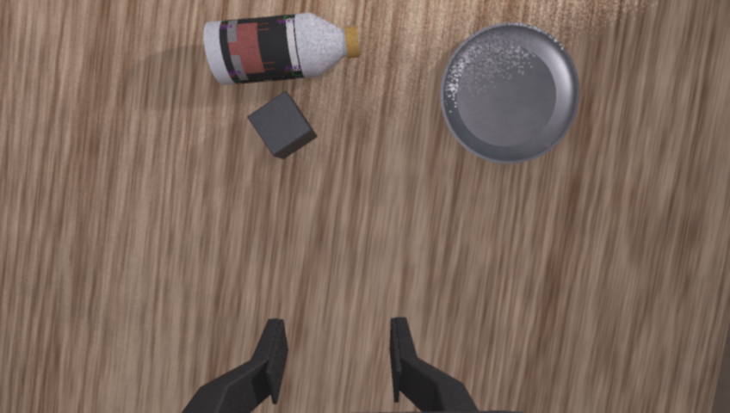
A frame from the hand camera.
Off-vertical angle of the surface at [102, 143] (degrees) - 90°
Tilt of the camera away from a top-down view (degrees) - 3°
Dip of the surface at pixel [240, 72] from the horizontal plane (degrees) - 60°
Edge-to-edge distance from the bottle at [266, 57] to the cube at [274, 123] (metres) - 0.017 m
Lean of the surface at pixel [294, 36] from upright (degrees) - 87°
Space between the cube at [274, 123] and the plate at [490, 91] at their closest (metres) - 0.142 m
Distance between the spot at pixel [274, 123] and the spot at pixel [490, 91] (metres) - 0.242 m
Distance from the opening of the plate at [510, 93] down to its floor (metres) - 0.010 m
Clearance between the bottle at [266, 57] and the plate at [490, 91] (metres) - 0.093 m
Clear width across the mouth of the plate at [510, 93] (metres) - 0.148 m
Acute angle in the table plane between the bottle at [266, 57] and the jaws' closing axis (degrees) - 5°
